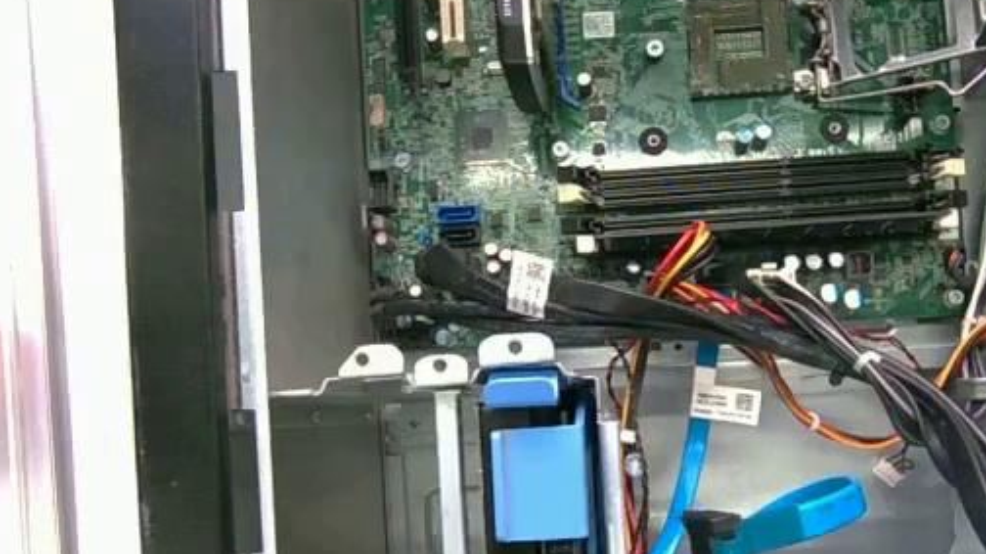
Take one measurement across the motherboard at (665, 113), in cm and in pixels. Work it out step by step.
Actual size ~ 24.5 cm
Edges: (364, 113), (955, 113)
Size in pixels = 955 - 364 = 591 px
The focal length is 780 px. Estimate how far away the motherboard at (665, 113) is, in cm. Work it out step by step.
Distance = focal length * actual size / size in pixels = 780 * 24.5 / 591 = 32.3 cm
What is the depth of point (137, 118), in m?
0.17
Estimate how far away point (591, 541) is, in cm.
18.6
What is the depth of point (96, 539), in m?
0.34
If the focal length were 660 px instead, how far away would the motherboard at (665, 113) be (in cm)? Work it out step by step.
Distance = focal length * actual size / size in pixels = 660 * 24.5 / 591 = 27.4 cm
